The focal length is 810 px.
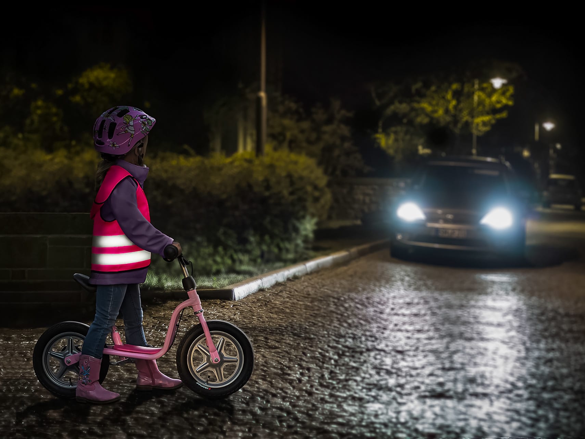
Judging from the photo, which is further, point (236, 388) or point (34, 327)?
point (34, 327)

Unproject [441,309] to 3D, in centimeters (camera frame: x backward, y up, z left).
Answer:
(-867, -97, -159)

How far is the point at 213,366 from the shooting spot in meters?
4.92

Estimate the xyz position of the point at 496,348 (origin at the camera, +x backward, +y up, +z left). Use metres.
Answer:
(-6.81, -1.09, -1.71)

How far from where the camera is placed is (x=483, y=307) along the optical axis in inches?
351

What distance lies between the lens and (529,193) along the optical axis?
1684cm

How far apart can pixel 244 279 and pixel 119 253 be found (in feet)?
17.0

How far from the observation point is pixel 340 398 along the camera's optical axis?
5.26 m

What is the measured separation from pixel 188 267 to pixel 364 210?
15001 millimetres

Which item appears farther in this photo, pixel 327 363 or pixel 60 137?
pixel 60 137

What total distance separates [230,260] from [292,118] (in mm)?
16098

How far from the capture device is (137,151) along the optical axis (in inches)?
187

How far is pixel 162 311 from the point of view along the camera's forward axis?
7790 mm

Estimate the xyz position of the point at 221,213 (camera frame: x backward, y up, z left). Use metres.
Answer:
(-11.40, 0.09, 1.00)

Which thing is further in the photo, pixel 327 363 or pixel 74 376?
pixel 327 363

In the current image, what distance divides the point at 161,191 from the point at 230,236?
1.17 metres

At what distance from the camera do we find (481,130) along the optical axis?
143 feet

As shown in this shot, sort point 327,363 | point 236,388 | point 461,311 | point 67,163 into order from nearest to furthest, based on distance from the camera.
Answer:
point 236,388 < point 327,363 < point 461,311 < point 67,163

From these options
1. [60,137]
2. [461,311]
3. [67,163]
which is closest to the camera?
[461,311]

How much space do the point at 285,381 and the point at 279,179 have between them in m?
7.27

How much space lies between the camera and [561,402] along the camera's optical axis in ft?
17.4

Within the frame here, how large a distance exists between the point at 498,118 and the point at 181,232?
46468mm

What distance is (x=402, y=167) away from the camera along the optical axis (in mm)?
37764
